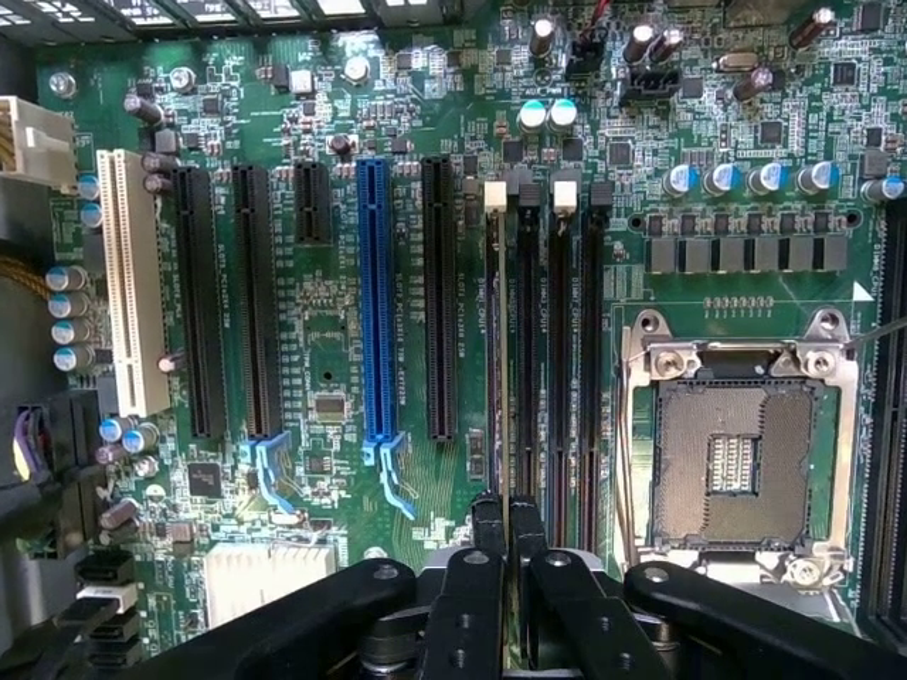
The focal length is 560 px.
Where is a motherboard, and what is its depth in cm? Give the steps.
Location: (553, 251)
Edge pixels: (54, 336), (882, 308)
Span in the image = √((882 − 54)² + (336 − 308)²) = 828 px
True span ≈ 27.1 cm
Distance from the camera = focal length × true span ÷ span in the image = 560 × 27.1 ÷ 828 = 18.3 cm
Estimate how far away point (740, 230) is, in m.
0.174
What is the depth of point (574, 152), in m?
0.175
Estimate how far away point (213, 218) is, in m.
0.186
